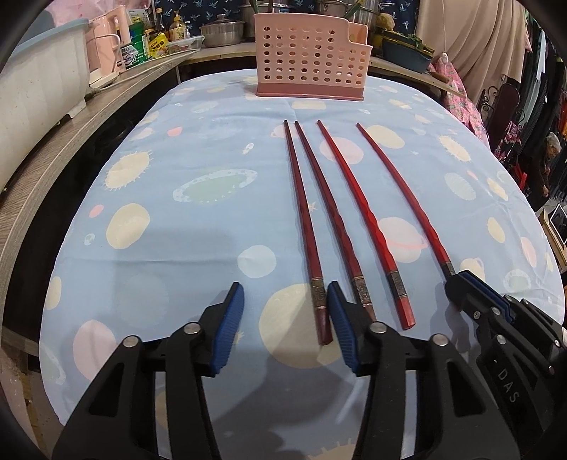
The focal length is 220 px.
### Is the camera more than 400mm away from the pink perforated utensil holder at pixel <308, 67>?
no

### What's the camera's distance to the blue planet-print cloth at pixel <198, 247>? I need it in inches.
5.6

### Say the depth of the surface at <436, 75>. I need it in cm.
64.1

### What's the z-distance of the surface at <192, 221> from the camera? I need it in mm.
156

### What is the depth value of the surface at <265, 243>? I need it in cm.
14.7

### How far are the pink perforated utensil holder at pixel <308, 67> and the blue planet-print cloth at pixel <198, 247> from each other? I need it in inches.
12.1

